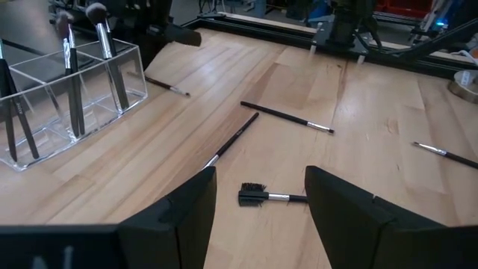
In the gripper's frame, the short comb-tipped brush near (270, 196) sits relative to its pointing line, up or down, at 3.3 inches down.
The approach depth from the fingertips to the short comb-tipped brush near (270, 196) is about 4.4 inches.
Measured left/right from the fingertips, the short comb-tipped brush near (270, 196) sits 0.8 inches to the right.
